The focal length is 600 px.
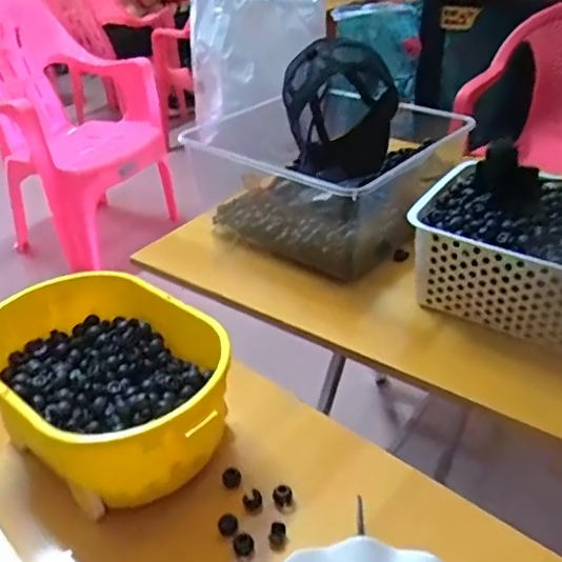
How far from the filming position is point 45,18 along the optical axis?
6.078ft

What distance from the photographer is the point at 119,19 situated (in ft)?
8.069

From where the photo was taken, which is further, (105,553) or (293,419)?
(293,419)

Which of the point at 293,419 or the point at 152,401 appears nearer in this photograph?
the point at 152,401

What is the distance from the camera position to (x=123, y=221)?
1920 millimetres

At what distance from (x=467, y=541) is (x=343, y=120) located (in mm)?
550

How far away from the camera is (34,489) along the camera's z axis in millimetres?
494

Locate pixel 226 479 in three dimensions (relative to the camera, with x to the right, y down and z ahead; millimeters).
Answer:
(-46, 167, 502)

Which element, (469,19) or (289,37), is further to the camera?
(469,19)

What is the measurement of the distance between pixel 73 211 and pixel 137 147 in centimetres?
33.1

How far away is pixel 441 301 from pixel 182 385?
0.322m

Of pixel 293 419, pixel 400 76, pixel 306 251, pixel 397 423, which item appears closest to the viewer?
pixel 293 419

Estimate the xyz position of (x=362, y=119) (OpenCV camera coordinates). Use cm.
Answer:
(10.9, -21.6, 80.1)

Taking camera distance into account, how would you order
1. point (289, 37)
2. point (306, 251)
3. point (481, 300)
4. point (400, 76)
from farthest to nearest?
point (400, 76) > point (289, 37) > point (306, 251) > point (481, 300)

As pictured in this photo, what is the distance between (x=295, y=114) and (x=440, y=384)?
46.4cm

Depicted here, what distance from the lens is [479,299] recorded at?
2.139ft

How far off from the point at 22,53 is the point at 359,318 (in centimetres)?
157.5

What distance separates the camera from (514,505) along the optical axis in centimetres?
130.0

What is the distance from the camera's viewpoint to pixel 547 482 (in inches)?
49.21

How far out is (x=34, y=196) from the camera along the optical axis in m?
1.798

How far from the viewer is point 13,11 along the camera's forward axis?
5.863ft

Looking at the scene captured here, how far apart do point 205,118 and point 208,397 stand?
1.353 metres

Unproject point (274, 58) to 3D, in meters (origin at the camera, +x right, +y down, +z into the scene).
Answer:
(-0.018, -0.579, 1.556)
